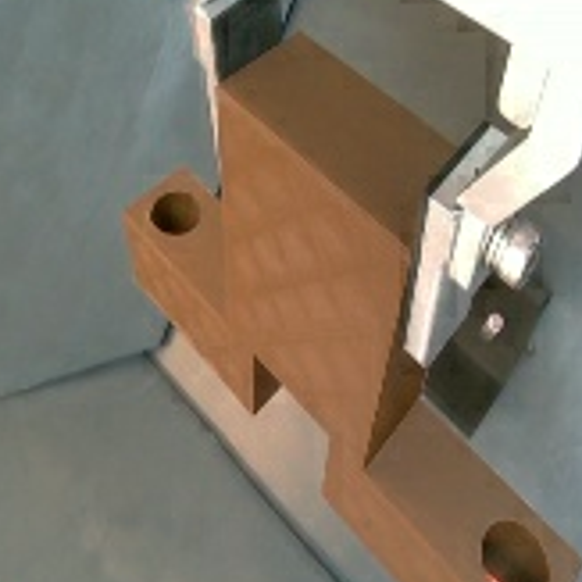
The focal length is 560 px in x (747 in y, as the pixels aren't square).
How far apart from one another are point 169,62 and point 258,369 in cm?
23.1

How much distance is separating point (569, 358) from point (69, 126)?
1.118 ft

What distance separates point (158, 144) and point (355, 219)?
29.9 centimetres

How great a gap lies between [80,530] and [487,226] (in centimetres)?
34.9

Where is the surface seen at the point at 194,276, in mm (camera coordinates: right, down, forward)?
(-34, -4, 201)

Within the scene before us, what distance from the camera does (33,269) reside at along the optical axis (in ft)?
1.245

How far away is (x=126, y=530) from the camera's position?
38.4cm

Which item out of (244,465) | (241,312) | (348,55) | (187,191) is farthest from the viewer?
(244,465)

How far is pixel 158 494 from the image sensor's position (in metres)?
0.419

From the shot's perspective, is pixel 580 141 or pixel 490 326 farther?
pixel 490 326

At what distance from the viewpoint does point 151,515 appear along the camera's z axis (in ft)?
1.318

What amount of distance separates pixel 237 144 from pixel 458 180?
0.200ft

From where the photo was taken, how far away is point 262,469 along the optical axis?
475 millimetres

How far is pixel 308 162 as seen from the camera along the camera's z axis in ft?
0.427

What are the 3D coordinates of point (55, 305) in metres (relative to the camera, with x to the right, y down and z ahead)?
(-0.171, 0.008, 0.408)

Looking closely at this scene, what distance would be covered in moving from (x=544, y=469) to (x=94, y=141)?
342 millimetres

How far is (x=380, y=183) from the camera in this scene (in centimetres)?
12.8

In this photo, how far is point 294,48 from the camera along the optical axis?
0.158 meters

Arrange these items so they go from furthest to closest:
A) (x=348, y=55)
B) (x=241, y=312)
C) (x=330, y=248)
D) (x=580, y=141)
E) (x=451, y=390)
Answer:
1. (x=348, y=55)
2. (x=451, y=390)
3. (x=241, y=312)
4. (x=330, y=248)
5. (x=580, y=141)

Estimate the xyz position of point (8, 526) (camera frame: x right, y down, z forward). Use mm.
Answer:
(-181, 113, 351)

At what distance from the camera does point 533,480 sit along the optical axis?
0.376 m

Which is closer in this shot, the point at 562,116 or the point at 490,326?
the point at 562,116

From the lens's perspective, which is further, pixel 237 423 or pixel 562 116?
pixel 237 423
